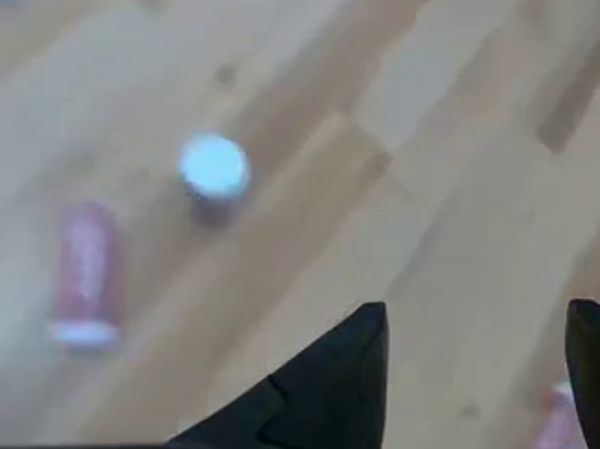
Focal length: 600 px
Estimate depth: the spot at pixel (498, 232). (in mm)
357 millimeters, roughly.
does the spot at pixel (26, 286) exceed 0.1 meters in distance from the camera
yes
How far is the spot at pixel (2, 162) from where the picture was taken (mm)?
Depth: 318 millimeters.
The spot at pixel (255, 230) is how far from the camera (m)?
Somewhere near 0.331 meters.
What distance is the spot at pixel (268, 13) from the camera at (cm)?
36.8 centimeters or so.
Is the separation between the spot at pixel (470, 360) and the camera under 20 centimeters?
no
